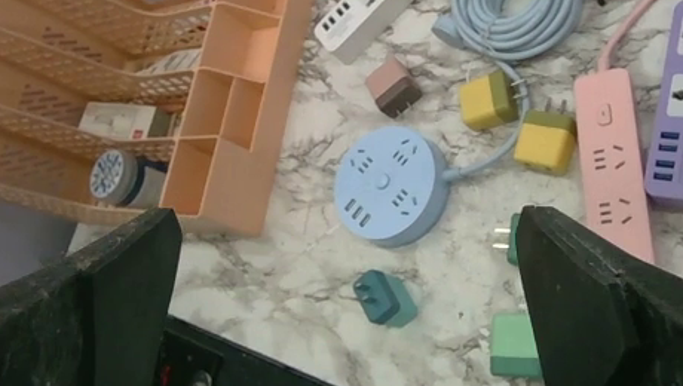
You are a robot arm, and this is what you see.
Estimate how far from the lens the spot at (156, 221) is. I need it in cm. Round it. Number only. 14
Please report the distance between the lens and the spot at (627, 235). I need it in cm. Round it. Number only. 45
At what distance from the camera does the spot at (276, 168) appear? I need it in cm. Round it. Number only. 71
